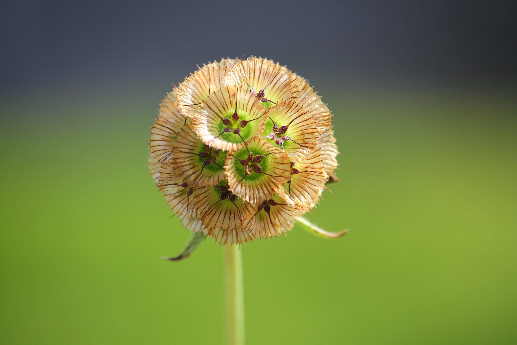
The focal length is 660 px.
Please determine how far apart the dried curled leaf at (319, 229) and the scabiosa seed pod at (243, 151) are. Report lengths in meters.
0.021 meters
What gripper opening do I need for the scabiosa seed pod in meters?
0.032 meters
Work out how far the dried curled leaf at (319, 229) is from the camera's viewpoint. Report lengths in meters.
0.107 meters
